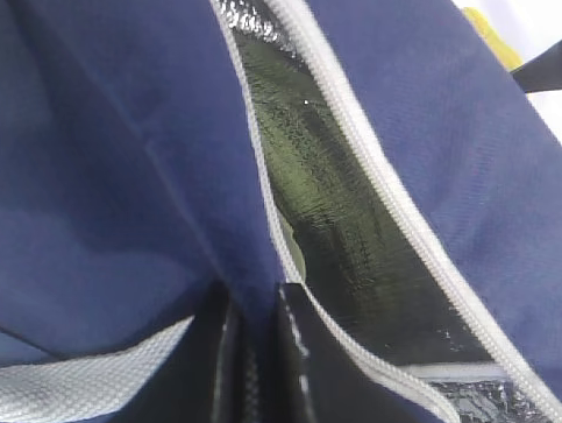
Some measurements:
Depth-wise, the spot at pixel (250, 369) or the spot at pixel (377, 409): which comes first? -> the spot at pixel (377, 409)
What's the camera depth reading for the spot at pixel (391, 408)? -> 3.0 inches
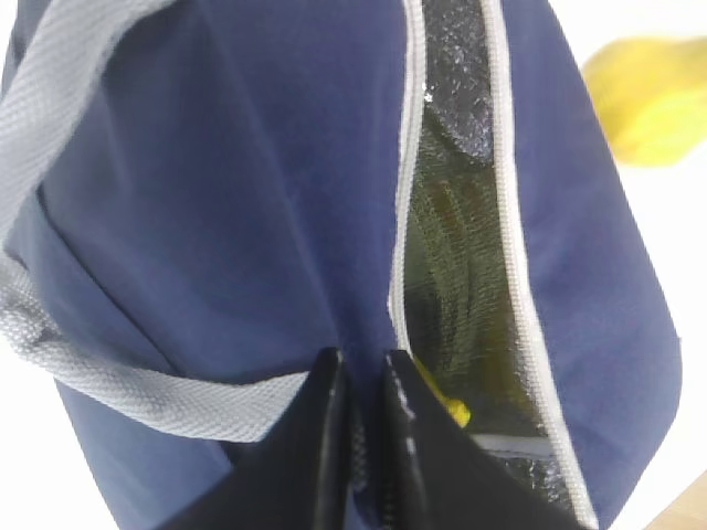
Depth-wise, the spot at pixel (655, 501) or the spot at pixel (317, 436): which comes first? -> the spot at pixel (317, 436)
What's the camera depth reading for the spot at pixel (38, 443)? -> 11.0 inches
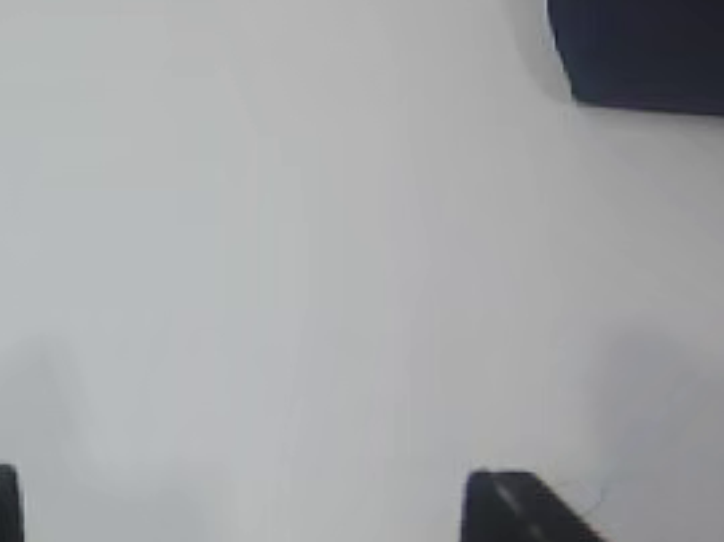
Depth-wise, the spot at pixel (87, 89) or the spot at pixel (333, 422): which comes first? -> the spot at pixel (333, 422)
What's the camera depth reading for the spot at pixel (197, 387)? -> 13.9 inches
